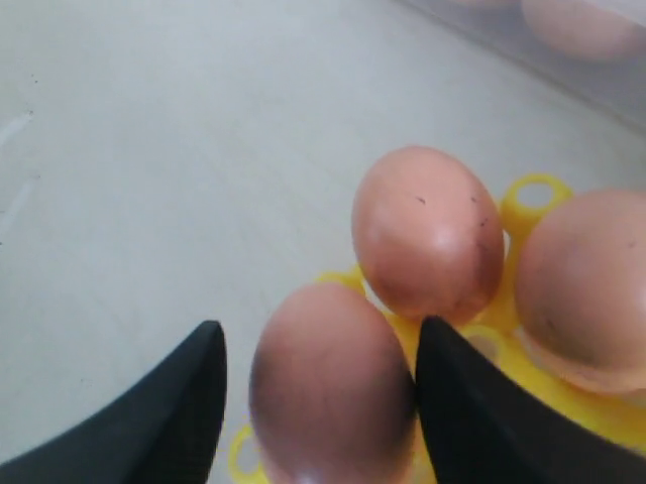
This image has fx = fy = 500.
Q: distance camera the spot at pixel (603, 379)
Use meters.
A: 0.105 meters or so.
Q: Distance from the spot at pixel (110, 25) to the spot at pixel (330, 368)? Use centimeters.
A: Best guess: 39.2 centimeters.
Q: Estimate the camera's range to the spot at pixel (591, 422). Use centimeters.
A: 11.5 centimeters from the camera.
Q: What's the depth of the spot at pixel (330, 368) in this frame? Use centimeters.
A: 10.3 centimeters, roughly.
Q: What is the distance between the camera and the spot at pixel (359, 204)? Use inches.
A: The depth is 5.6 inches.
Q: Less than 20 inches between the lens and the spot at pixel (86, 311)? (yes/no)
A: yes
